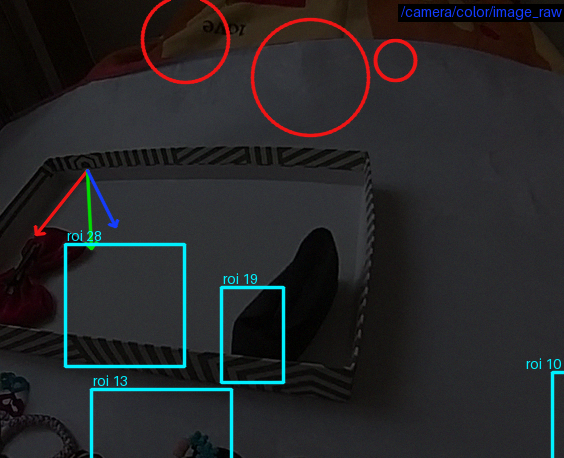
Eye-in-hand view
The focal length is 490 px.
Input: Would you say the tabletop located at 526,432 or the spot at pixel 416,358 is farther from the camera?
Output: spot at pixel 416,358
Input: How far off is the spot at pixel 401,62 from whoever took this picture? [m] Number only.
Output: 0.522
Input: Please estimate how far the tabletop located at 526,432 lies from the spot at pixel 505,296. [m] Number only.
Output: 0.110
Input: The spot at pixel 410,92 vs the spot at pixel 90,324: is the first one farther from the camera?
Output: yes
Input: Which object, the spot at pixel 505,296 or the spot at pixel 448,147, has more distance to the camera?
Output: spot at pixel 448,147
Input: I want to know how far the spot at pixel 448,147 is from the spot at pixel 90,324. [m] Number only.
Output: 0.378
